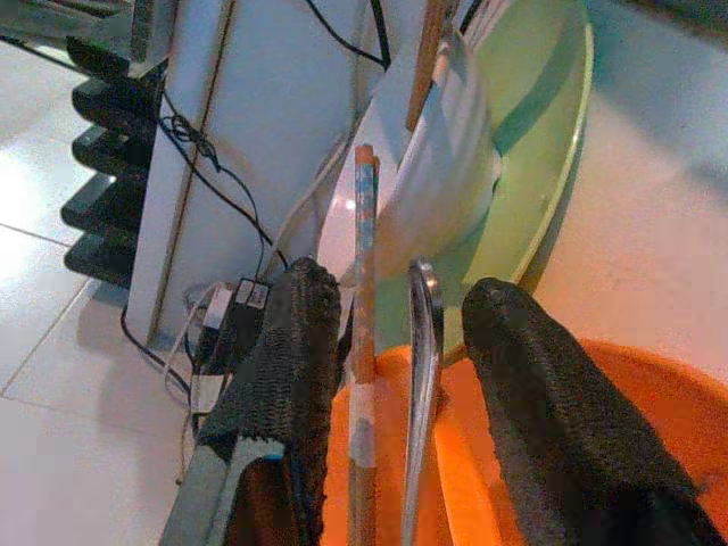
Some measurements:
### How far is the surface at (563, 102) from me, looking through this camera, in cm? Tell me briefly.
Around 21.0 centimeters.

### Would you say the surface at (180, 180) sits under 80 centimeters away from the camera? Reply YES or NO.
YES.

### Report the depth difference of the surface at (565, 295) with respect to the surface at (313, 283). (Unit: cm) Tell me briefly.
Around 7.9 centimeters deeper.

### distance from camera to the surface at (621, 396), in cm? Answer in a sentence.
The depth is 6.7 centimeters.

